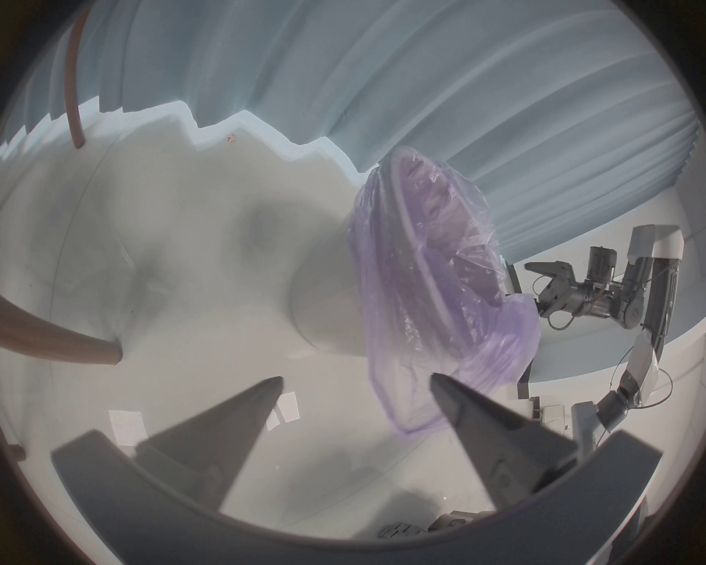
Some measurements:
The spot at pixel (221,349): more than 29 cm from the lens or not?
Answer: nope
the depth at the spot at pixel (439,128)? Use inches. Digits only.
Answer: 15.6
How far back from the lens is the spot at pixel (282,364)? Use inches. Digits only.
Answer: 9.9
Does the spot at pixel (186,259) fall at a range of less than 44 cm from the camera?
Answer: yep
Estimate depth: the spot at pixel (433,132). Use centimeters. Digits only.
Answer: 41.0
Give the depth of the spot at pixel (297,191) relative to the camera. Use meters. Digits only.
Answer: 0.364
